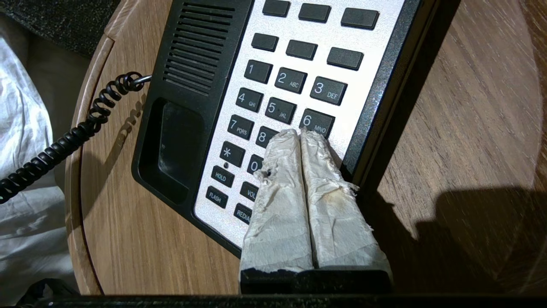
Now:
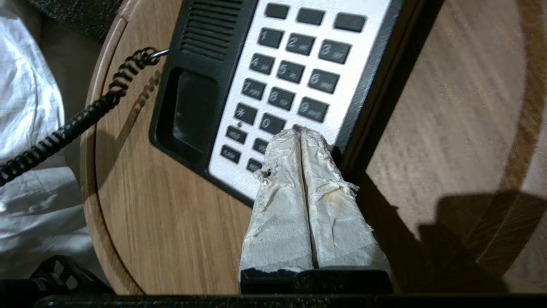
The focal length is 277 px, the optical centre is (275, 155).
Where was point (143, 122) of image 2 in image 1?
[129, 150]
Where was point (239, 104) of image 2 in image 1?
[225, 142]
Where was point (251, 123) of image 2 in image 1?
[238, 165]
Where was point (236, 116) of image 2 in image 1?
[222, 156]
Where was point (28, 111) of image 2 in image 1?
[15, 131]
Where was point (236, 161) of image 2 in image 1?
[222, 206]
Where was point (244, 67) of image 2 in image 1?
[230, 102]
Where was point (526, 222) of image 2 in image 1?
out of view
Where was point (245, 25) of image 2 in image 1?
[230, 57]
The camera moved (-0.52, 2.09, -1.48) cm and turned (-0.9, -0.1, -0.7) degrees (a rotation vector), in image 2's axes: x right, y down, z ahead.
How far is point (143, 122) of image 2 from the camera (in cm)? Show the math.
Match in image 1: (129, 150)
Lens distortion: small
Corrected for the turn = (129, 150) rotated by (0.9, 0.1, 0.7) degrees = (130, 144)
Parallax in y = 144 − 122 = 22 px
Pixels from centre = 144 − 155 = -11 px
Depth = (focal length × move down − pixels from centre × move ahead) ÷ parallax = (277 × 2.09 − (-11) × (-1.48)) ÷ 22 = (578.93 − 16.28) ÷ 22 = 562.65 ÷ 22 = 25.6 cm
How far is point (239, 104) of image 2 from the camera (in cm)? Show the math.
Match in image 1: (225, 142)
Lens distortion: small
Corrected for the turn = (225, 142) rotated by (0.9, 0.1, 0.7) degrees = (226, 137)
Parallax in y = 137 − 104 = 33 px
Pixels from centre = 137 − 155 = -18 px
Depth = (focal length × move down − pixels from centre × move ahead) ÷ parallax = (277 × 2.09 − (-18) × (-1.48)) ÷ 33 = (578.93 − 26.64) ÷ 33 = 552.29 ÷ 33 = 16.7 cm
